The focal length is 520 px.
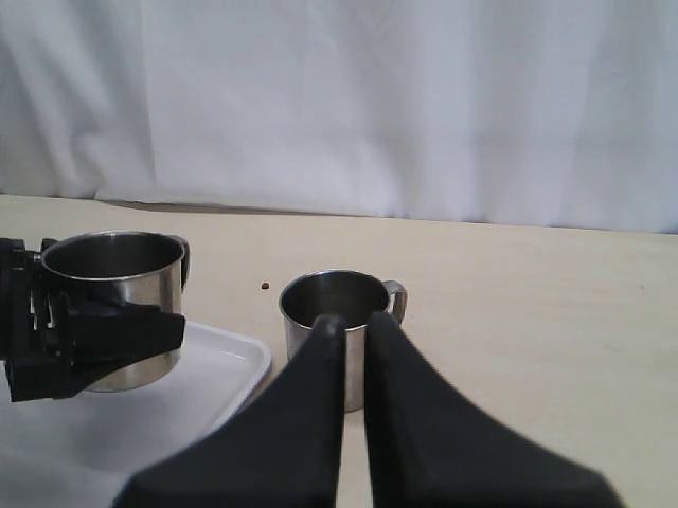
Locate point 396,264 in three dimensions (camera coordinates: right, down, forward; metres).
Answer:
(0.071, 0.037, 0.630)

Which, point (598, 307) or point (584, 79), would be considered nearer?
point (598, 307)

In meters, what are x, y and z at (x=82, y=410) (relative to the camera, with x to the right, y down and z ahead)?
(-0.199, 0.138, 0.411)

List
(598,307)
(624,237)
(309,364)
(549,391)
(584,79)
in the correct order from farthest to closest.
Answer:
(624,237), (584,79), (598,307), (549,391), (309,364)

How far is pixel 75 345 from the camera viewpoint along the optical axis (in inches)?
9.94

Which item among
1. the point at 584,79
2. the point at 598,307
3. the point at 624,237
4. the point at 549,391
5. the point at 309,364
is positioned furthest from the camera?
the point at 624,237

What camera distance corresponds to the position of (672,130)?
632 mm

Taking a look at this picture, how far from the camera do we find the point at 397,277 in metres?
0.598

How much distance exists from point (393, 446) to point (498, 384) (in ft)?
1.303

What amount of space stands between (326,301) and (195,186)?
0.415 meters

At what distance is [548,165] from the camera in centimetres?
67.8

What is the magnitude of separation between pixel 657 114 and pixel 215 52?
0.544 m

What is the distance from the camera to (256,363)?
0.453m

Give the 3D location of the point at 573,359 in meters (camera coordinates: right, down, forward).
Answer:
(0.208, 0.111, 0.464)

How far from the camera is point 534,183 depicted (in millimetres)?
693

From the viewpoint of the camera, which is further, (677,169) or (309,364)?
(677,169)

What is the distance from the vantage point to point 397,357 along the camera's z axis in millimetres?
93

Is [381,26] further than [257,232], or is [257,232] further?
[257,232]

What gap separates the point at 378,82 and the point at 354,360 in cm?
40.6

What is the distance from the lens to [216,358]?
0.466 metres

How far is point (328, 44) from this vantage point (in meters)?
0.644

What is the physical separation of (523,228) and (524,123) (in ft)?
0.490

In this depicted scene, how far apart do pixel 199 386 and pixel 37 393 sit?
192mm
